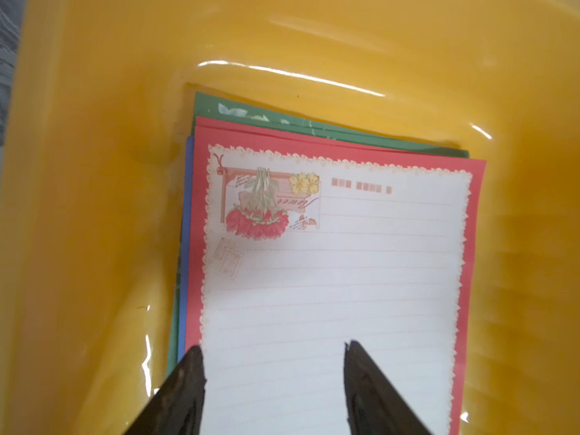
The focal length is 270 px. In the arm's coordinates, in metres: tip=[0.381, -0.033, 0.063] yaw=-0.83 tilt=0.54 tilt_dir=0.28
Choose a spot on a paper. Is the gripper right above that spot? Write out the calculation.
Paper: pixel (353, 264)
Spot straight below the gripper: (254, 312)
Error right in the picture ≈ 0.055 m
Error up in the picture ≈ 0.020 m
Picture right, in the arm's axes = (cos(yaw), sin(yaw)) = (cos(-0.83), sin(-0.83)) = (0.675, -0.738)
Picture up, in the arm's axes = (-sin(yaw), cos(yaw)) = (0.738, 0.675)
Move = error right · picture right + error up · picture up = 0.055 · (0.675, -0.738) + 0.020 · (0.738, 0.675) = (0.052, -0.027) m
Goal = tip + move = (0.381, -0.033) + (0.052, -0.027) = (0.433, -0.060) m
Distance to move = √(0.052² + (-0.027)²) = 0.059 m
Lined up (within 0.02 m)? 0.059 ≥ 0.02, so no
